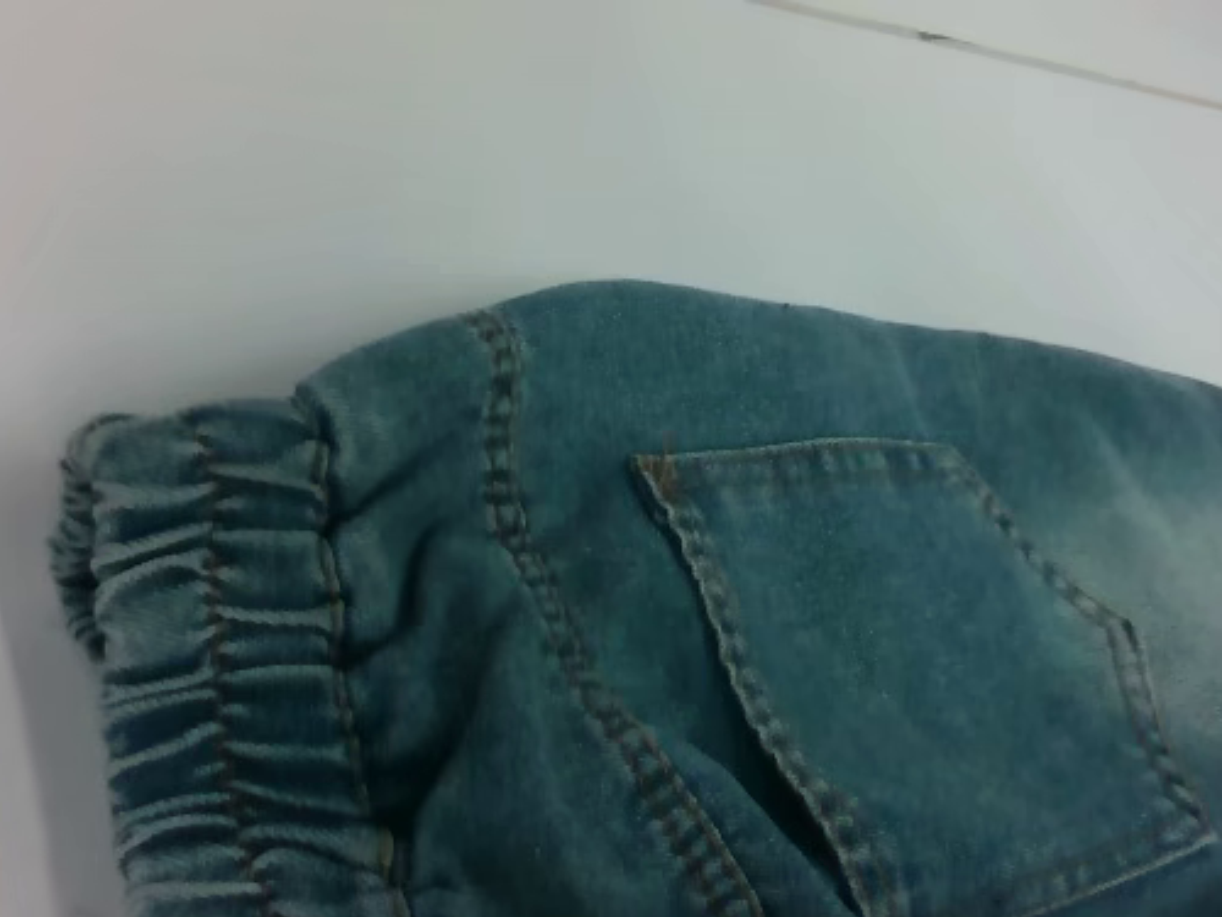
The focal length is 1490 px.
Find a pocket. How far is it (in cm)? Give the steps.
Pixel: (954, 710)
Opposite edges: (838, 441), (1043, 911)
Apparent size = sqrt((1043 - 838)**2 + (911 - 441)**2) = 513 px
Real size ~ 11.5 cm
Depth = focal length * real size / apparent size = 1490 * 11.5 / 513 = 33.4 cm
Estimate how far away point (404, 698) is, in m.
0.24
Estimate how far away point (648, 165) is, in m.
0.37
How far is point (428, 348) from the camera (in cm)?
27.0
